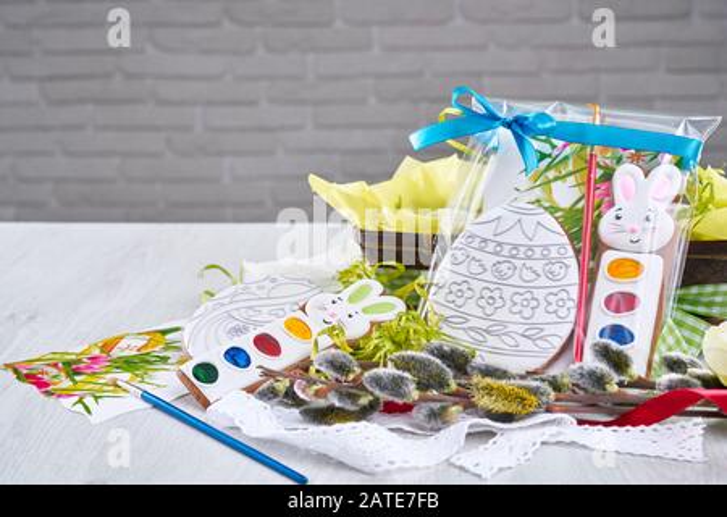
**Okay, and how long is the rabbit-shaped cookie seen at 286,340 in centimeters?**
About 15.3 cm

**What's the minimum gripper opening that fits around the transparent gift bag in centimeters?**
About 19.6 cm

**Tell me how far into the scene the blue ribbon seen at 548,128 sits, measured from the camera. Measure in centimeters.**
About 107.2 cm

